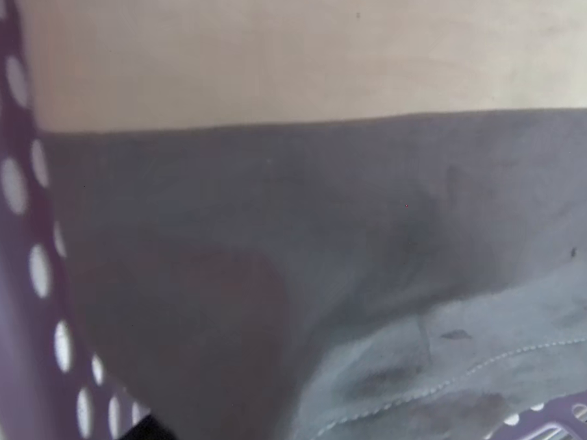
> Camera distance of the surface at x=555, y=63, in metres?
0.090 m.
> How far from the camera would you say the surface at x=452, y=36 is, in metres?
0.088 m.
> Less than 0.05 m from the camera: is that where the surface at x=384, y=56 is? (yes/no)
No.
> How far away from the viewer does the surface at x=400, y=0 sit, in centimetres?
8.6 cm.
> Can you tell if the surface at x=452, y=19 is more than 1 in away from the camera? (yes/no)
Yes.
